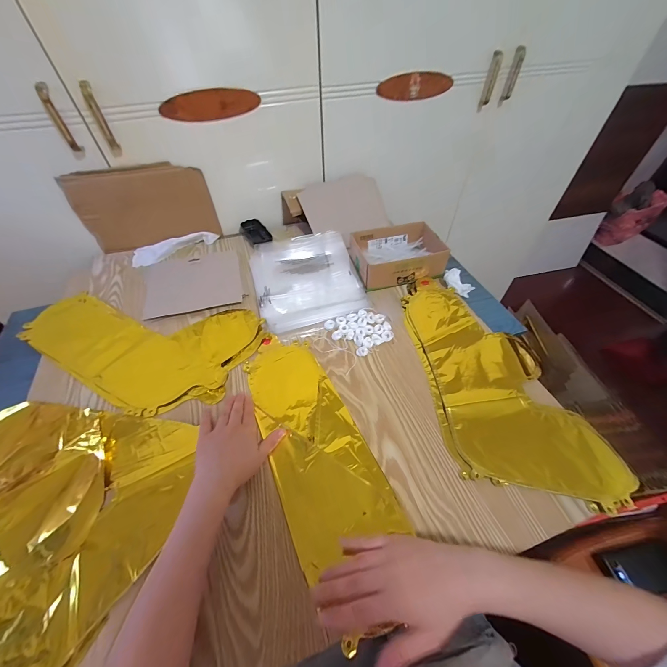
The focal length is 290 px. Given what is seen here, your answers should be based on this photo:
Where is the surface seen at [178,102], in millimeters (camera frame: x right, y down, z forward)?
(-303, -452, 572)

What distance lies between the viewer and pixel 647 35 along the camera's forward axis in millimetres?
800

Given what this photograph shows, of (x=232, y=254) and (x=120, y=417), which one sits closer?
(x=120, y=417)

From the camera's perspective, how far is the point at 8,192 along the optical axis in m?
0.782

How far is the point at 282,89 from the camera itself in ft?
2.108

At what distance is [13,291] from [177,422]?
0.784 metres

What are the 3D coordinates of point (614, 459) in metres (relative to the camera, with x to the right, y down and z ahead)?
(0.402, 0.180, 0.417)

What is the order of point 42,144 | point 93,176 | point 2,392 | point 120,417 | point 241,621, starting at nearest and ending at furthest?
1. point 241,621
2. point 120,417
3. point 2,392
4. point 93,176
5. point 42,144

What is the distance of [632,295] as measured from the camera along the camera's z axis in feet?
6.254

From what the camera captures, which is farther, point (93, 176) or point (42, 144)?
point (42, 144)

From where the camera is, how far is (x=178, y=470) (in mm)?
396

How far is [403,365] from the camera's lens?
1.682 ft

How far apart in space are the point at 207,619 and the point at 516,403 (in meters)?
0.482

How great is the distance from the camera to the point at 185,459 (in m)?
0.409

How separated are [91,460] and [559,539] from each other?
903mm

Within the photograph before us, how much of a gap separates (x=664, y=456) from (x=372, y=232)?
0.861 meters

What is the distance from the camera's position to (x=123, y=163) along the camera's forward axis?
608 millimetres

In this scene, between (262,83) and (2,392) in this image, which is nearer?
(2,392)

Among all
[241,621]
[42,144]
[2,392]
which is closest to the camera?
[241,621]

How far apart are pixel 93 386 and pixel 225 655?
0.422 meters

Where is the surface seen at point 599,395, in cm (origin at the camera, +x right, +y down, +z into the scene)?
(70.8, 16.4, 77.8)

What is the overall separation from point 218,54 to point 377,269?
530 mm

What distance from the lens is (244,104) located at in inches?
23.67
